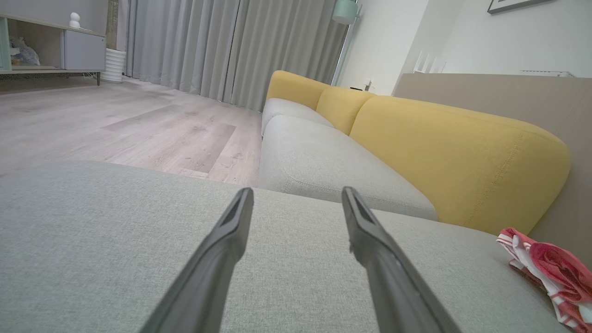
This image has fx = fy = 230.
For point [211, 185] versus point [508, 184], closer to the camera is point [211, 185].
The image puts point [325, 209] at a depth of 415 mm.
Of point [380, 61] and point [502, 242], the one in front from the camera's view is point [502, 242].
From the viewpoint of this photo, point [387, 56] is 1981 mm away.
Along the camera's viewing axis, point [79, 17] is 2000 mm out.
